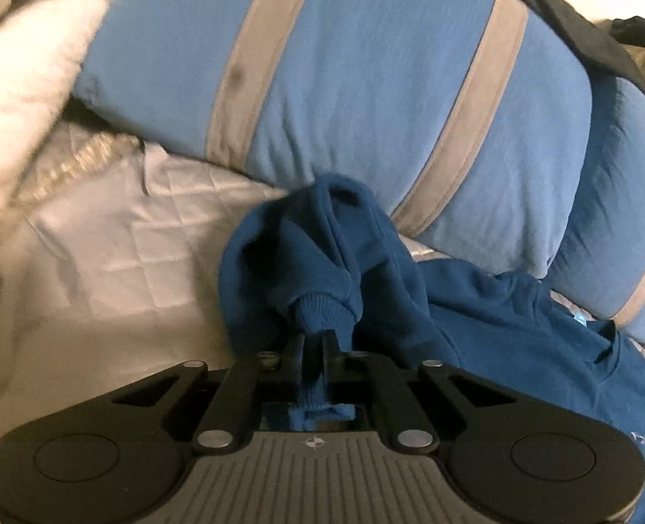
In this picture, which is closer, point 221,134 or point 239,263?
point 239,263

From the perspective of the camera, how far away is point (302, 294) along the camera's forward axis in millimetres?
166

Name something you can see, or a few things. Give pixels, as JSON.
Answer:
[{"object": "bunched sleeve cuff", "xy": [317, 322]}]

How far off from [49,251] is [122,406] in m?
0.173

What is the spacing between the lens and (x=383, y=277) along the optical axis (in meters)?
0.204

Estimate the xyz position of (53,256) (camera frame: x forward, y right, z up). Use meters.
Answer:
(0.170, -0.177, 0.004)

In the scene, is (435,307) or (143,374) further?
(435,307)

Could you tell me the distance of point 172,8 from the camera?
216 mm

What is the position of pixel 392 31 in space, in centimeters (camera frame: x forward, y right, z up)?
(24.0, 6.2, 20.1)

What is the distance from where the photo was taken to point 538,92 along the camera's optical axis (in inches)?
10.39

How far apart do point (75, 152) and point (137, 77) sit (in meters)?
0.094

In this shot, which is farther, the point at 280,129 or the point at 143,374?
the point at 280,129

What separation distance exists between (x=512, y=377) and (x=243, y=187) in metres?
0.299

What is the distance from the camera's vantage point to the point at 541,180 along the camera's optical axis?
29.3 cm

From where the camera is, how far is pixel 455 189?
0.992 ft

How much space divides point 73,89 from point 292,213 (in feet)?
0.858

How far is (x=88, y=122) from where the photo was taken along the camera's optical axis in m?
0.285

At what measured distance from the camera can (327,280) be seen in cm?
17.3
